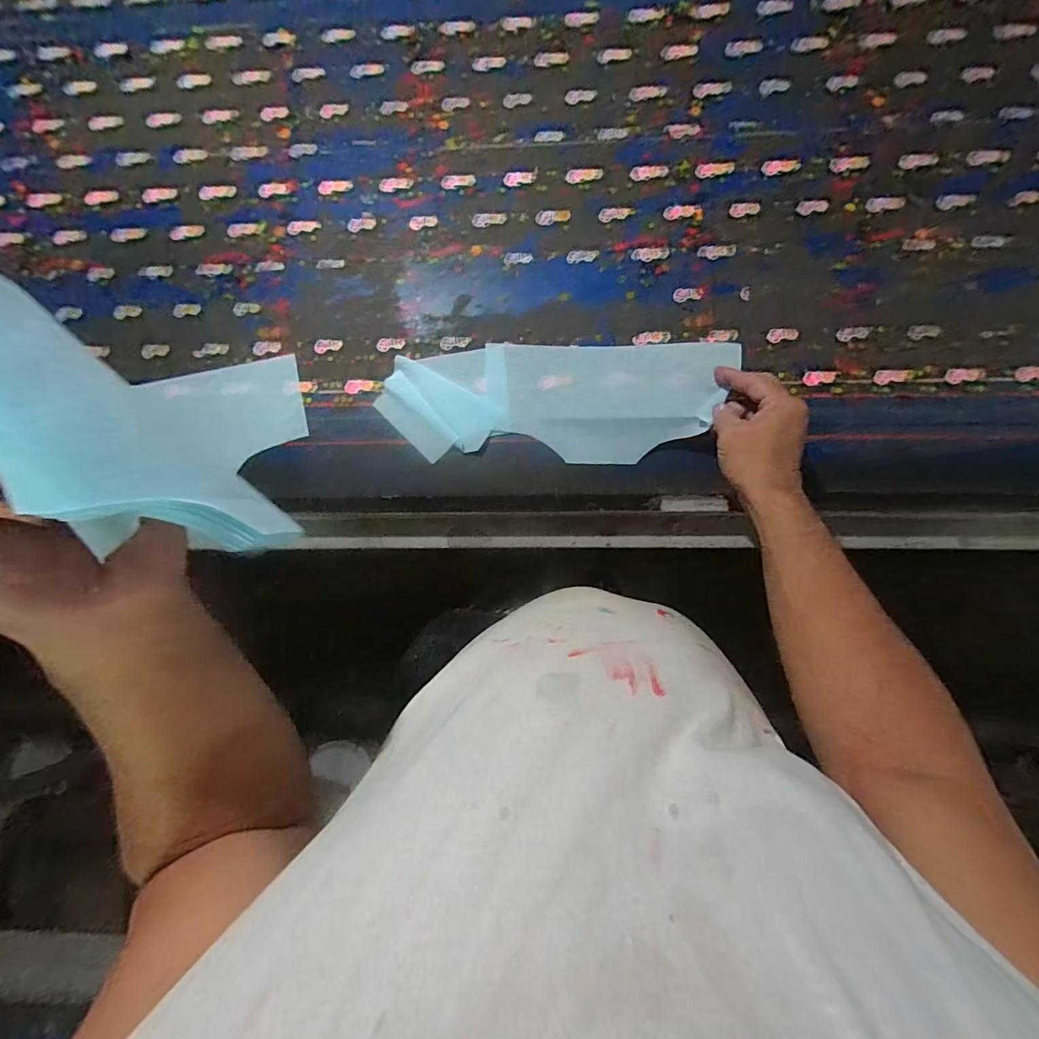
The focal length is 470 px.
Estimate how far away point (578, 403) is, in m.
0.515
